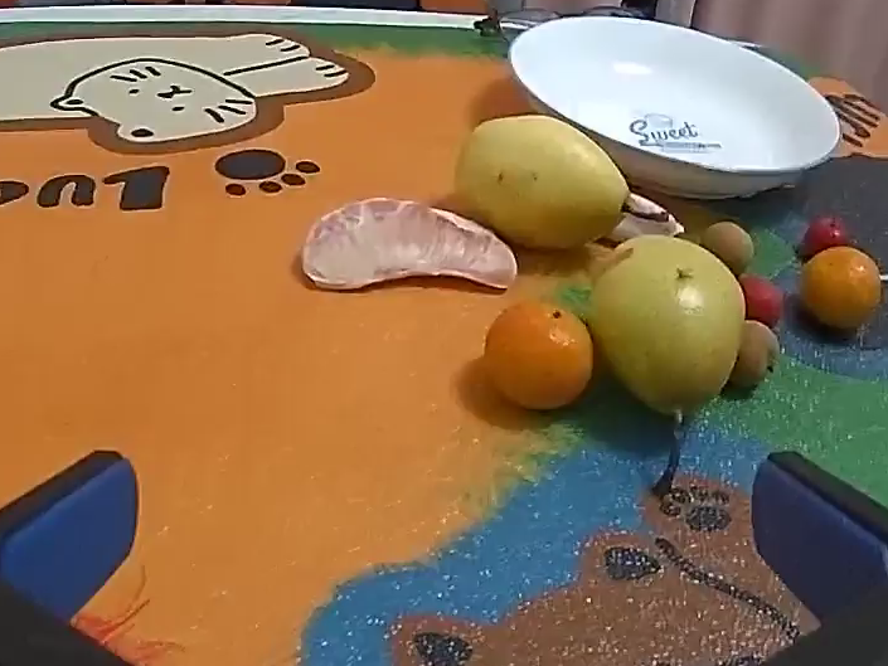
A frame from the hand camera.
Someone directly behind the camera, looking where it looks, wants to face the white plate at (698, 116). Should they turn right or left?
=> right
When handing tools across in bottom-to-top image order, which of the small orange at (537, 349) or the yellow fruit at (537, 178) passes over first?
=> the small orange
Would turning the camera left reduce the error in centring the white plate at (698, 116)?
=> no
